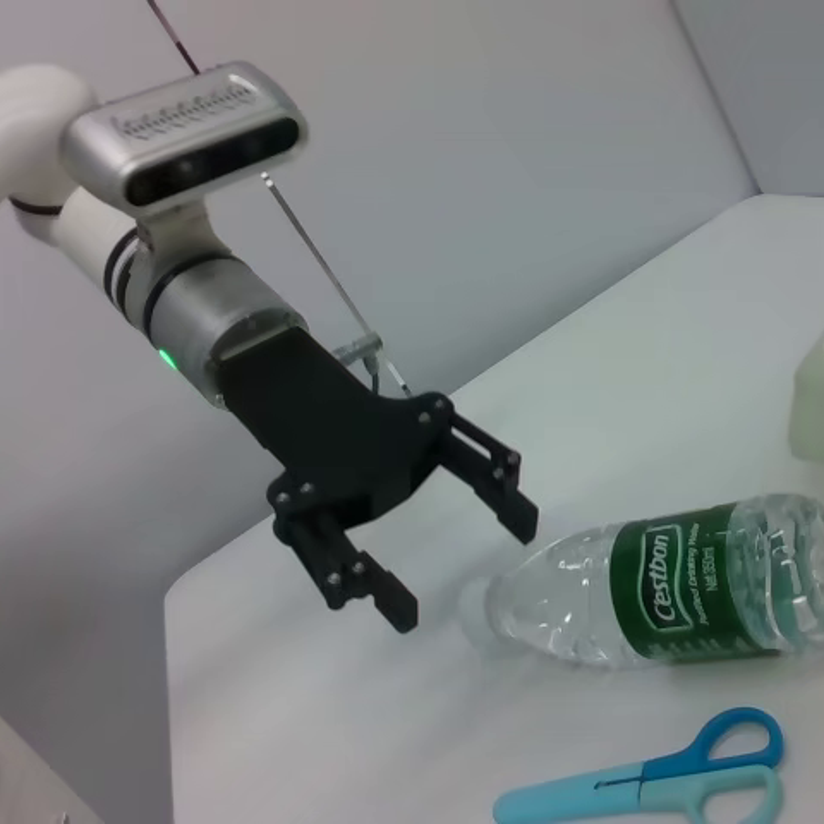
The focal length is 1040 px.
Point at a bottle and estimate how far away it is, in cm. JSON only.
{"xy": [744, 579], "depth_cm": 39.6}
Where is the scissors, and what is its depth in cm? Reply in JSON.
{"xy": [675, 781], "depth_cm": 38.5}
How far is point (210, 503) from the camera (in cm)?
83.5
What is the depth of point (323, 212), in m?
0.82
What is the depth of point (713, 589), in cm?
40.0
